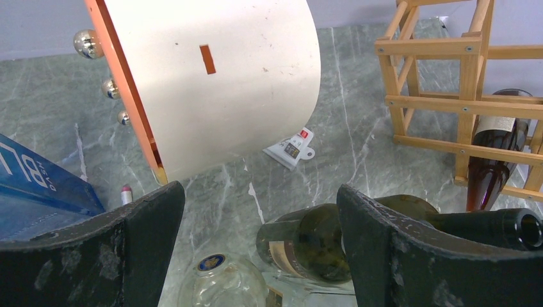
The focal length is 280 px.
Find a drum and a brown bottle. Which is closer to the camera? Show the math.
Drum: at (218, 77), depth ≈ 21.9 cm
Brown bottle: at (493, 139), depth ≈ 49.5 cm
Comparison: 21.9 < 49.5
Closer to the camera: drum
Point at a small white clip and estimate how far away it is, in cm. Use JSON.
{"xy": [292, 149], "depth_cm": 47.1}
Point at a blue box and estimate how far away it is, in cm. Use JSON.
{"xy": [39, 185], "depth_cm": 21.6}
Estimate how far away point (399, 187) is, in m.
0.516
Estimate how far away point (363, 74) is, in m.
0.572
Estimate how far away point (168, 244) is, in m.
0.125
